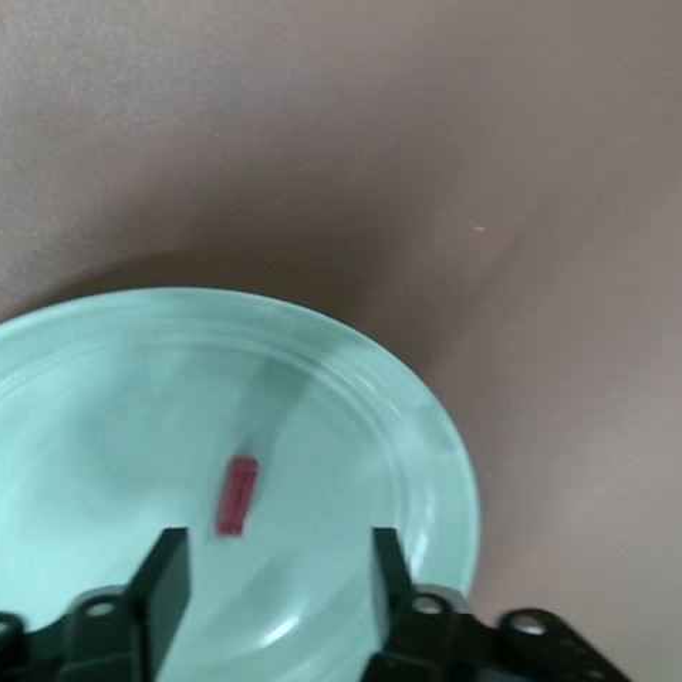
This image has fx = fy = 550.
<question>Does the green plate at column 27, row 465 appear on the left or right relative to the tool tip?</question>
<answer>left</answer>
